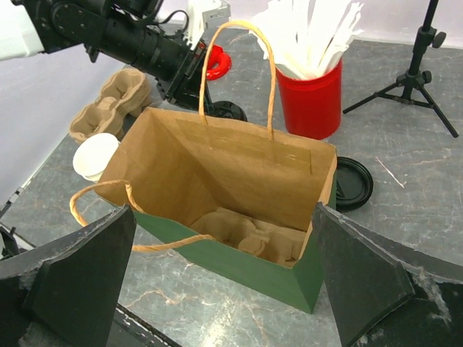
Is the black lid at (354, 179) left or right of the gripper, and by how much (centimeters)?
21.1 cm to the right.
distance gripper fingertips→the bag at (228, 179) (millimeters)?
The gap is 277 mm.
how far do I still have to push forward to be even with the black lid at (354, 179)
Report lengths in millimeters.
242 mm.
